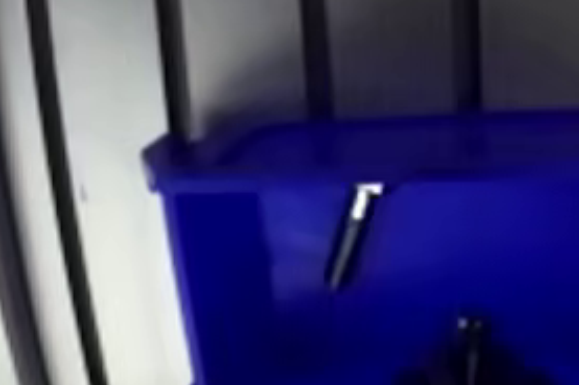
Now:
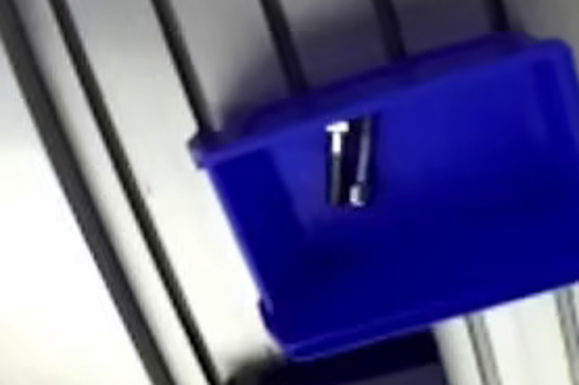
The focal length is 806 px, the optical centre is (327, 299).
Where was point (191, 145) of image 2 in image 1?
[149, 156]
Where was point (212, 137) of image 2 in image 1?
[185, 149]
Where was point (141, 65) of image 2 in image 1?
[110, 28]
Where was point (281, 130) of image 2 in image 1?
[284, 172]
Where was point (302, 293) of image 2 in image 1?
out of view
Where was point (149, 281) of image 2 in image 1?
[58, 313]
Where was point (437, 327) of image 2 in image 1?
out of view
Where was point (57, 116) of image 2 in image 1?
out of view
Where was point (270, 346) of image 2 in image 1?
out of view
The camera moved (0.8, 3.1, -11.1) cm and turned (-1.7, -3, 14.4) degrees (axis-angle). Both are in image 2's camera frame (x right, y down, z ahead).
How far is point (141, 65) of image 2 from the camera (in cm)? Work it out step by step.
Same point in image 1: (110, 28)
Lens distortion: too large to triangulate
Estimated depth ≈ 37.6 cm
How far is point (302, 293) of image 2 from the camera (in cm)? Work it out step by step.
Same point in image 1: out of view, so can't triangulate
Estimated depth ≈ 39.5 cm
